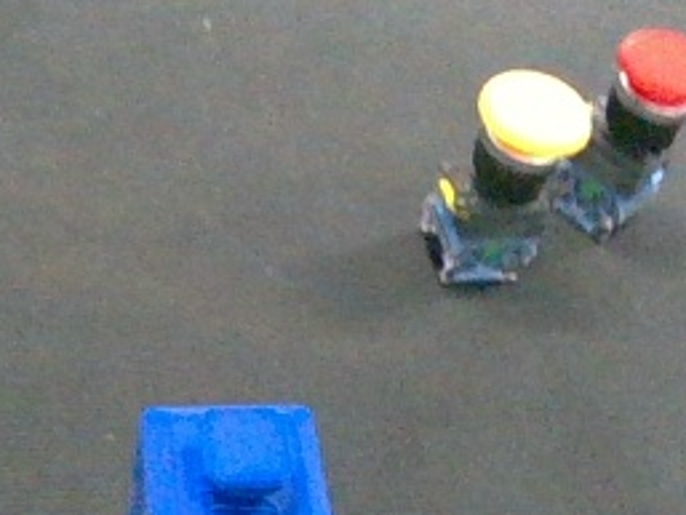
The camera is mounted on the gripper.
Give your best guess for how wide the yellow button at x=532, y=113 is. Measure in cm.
3.8 cm

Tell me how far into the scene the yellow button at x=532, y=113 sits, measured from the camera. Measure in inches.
14.6 in

